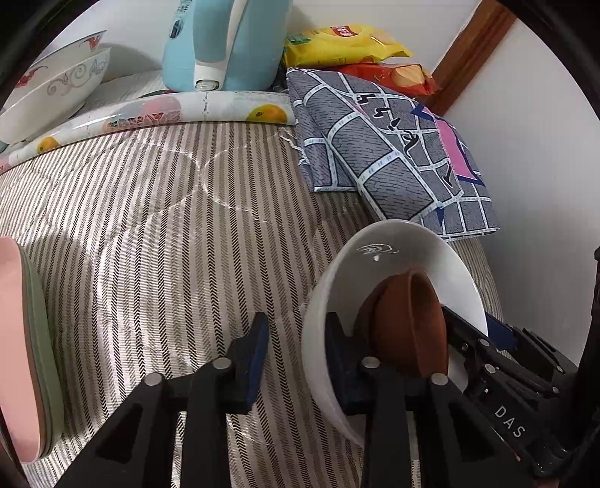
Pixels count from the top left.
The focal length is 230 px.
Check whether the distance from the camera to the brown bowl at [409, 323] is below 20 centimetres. yes
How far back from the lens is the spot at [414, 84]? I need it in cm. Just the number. 18.0
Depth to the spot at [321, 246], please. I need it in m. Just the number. 0.162
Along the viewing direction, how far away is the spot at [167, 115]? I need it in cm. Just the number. 15.3
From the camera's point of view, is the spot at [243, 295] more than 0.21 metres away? no
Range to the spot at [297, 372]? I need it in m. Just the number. 0.122
